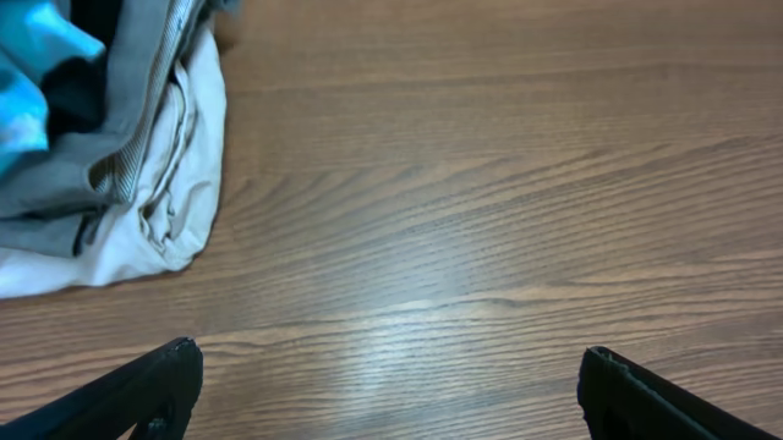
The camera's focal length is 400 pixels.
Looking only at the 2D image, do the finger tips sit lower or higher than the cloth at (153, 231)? lower
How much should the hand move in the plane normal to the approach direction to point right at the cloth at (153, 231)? left by 6.6 inches / down by 2.2 inches
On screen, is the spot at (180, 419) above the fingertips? no
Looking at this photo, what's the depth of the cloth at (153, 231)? 11.0 inches
